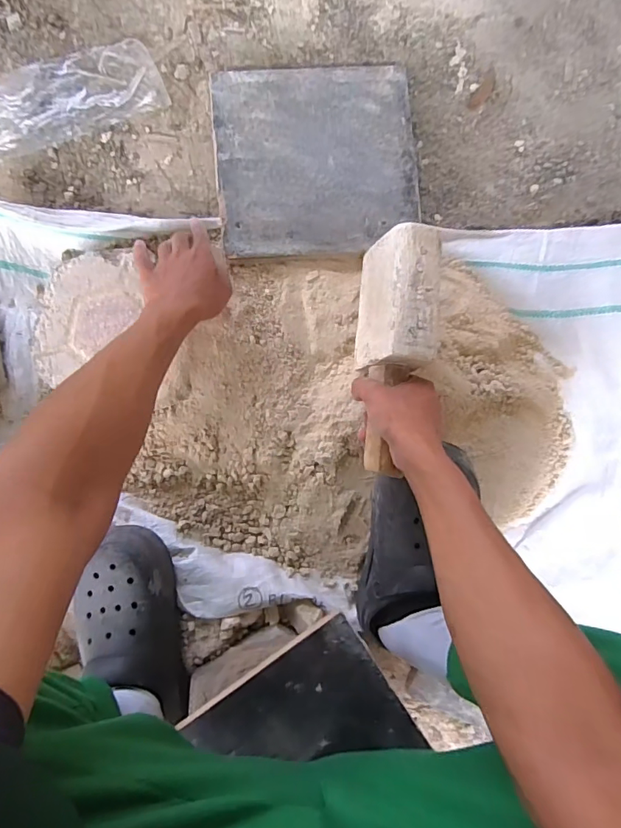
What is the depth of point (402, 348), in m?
0.46
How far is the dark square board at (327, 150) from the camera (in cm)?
58.4
